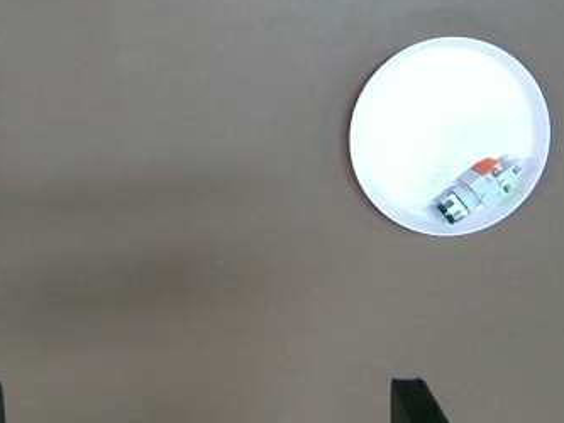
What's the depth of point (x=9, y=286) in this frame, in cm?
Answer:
64.2 centimeters.
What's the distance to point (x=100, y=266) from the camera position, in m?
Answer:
0.642 meters.
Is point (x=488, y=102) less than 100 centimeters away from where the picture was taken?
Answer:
Yes.
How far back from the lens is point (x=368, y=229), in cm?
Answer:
64.6 centimeters.
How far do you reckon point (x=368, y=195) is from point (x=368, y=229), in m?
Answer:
0.041 meters.
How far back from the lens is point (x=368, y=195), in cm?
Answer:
62.1 centimeters.
